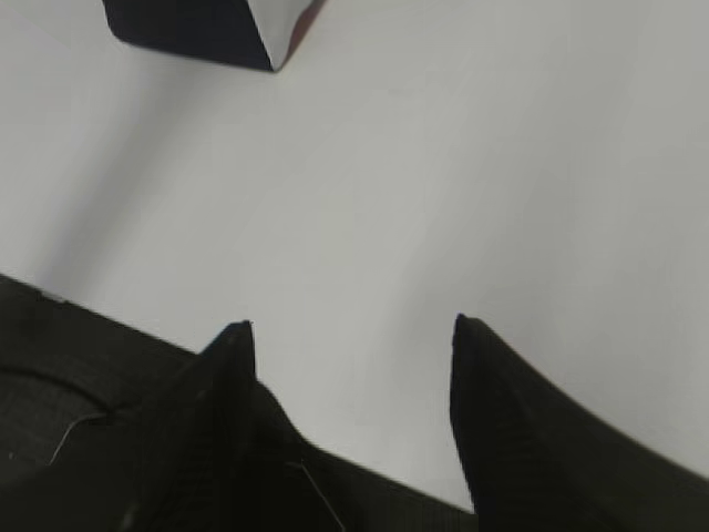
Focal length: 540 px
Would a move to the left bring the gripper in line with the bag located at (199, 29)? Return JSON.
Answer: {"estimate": true}
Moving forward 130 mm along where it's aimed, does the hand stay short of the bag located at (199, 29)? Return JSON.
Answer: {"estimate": true}
